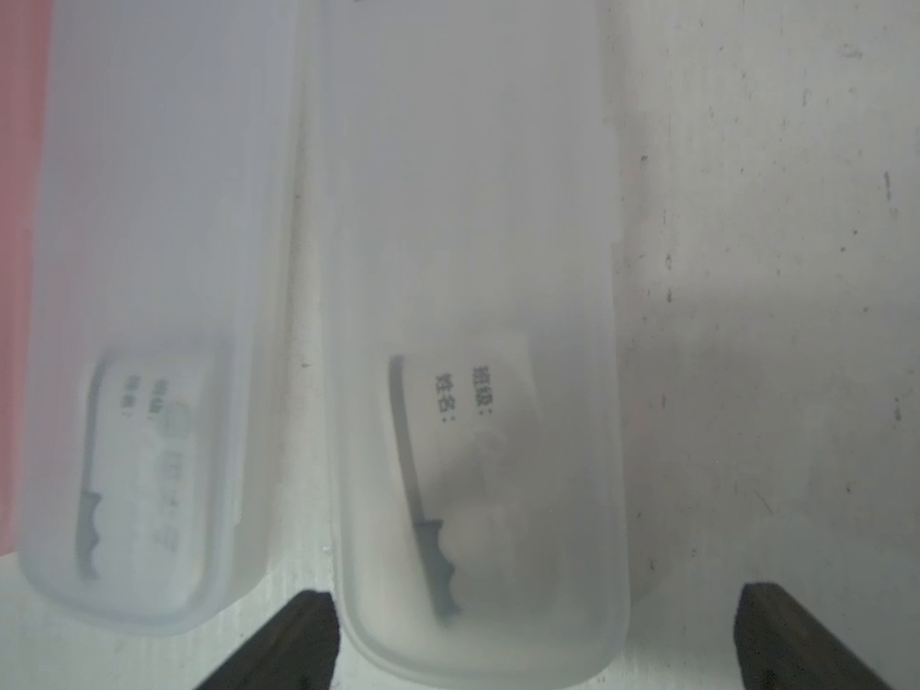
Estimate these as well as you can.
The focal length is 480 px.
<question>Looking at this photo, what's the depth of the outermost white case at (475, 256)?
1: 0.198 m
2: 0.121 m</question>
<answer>2</answer>
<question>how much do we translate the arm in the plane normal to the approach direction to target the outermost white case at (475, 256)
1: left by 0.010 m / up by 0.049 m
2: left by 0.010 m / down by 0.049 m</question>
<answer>1</answer>
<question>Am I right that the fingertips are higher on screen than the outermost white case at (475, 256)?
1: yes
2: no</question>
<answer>2</answer>
